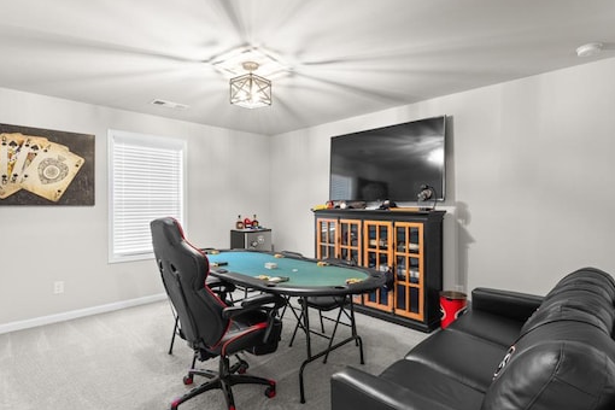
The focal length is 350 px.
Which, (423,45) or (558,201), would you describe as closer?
(423,45)

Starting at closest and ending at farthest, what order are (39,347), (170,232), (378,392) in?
(378,392) → (170,232) → (39,347)

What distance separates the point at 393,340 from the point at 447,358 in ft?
5.21

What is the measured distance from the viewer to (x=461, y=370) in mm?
1826

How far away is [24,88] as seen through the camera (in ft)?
11.9

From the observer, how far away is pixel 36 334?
3.53 meters

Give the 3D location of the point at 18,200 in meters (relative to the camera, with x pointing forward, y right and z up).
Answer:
(3.69, -3.16, 0.05)

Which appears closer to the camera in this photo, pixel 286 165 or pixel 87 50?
pixel 87 50

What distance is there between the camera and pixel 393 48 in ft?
9.06

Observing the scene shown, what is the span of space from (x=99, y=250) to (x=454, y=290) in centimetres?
430

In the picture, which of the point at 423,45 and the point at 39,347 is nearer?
the point at 423,45

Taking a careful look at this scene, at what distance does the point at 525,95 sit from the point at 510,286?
1.90 meters

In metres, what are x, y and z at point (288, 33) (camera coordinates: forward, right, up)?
(2.48, -0.14, 1.23)

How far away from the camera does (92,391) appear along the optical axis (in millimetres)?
2460

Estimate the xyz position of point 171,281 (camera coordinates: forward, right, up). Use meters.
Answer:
(2.18, -0.87, -0.49)

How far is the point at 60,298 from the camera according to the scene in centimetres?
396

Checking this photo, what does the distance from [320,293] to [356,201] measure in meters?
2.80

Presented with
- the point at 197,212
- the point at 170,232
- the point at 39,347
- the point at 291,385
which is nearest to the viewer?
the point at 170,232

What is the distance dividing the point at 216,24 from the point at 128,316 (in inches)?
137

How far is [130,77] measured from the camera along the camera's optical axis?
3320 millimetres

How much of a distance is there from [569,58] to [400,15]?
178 centimetres

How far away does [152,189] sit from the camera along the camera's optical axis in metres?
4.81

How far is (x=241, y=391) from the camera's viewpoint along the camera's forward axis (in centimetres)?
251
